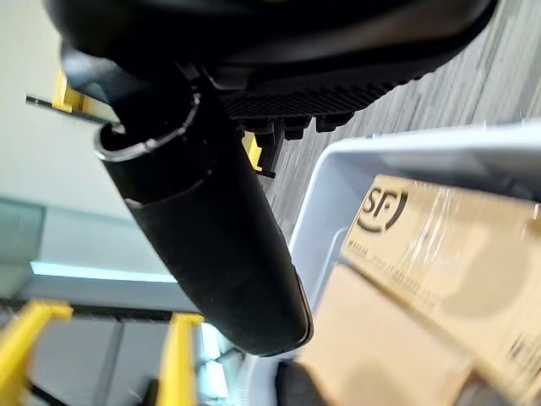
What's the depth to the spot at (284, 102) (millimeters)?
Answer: Roughly 65 mm from the viewpoint.
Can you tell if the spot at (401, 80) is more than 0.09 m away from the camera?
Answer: No.
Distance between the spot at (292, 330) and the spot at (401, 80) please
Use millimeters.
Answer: I'd say 77 mm.
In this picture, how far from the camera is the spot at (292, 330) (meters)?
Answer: The depth is 0.084 m.
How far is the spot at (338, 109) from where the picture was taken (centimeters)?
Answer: It's roughly 7.2 cm from the lens.
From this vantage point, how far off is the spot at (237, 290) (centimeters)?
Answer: Approximately 6.9 cm.
